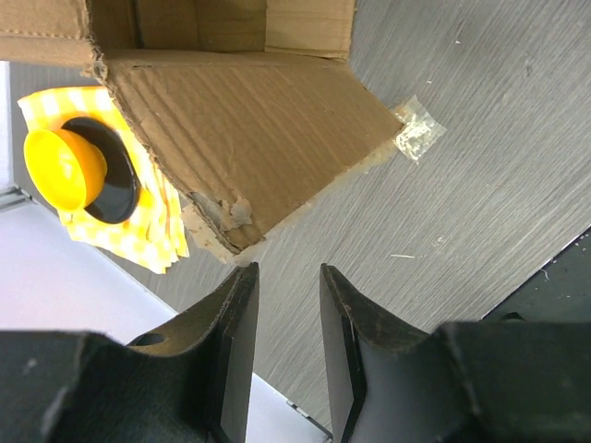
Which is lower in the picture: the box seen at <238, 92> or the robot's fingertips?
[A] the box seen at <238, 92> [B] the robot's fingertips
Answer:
[B]
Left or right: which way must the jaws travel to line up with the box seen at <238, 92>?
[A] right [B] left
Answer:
[B]
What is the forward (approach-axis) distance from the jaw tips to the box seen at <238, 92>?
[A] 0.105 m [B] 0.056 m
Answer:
[B]
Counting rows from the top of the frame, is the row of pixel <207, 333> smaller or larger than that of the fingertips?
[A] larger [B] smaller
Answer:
[A]
